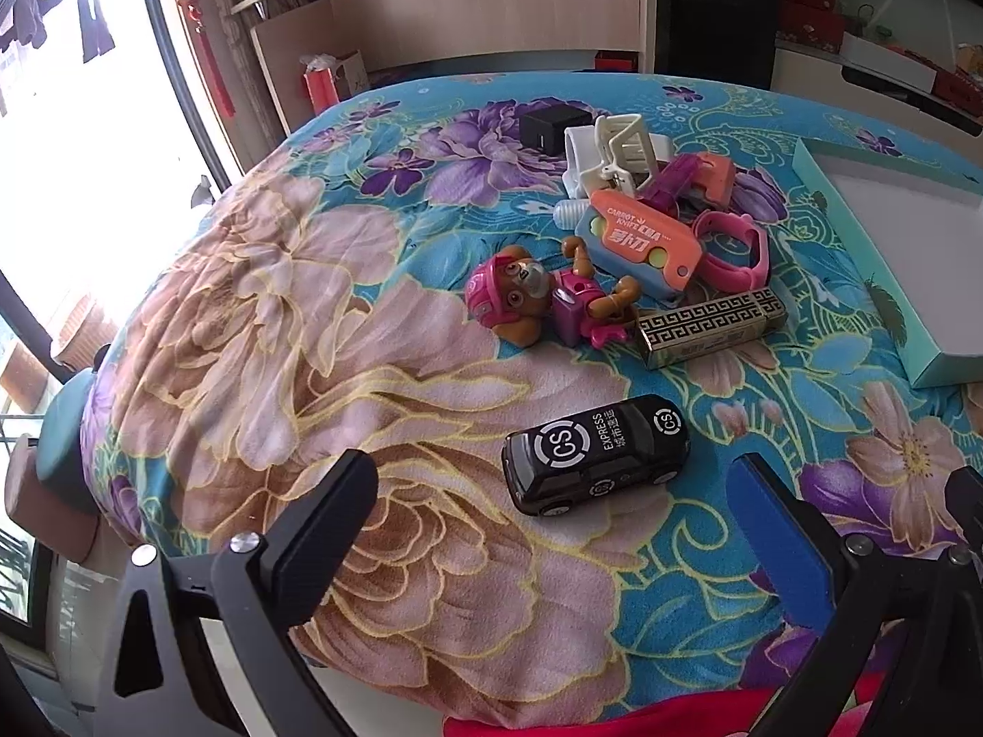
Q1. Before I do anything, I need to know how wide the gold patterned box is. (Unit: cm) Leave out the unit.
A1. 2.4

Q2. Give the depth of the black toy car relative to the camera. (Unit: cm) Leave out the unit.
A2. 13.6

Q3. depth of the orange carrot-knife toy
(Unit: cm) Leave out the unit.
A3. 20.6

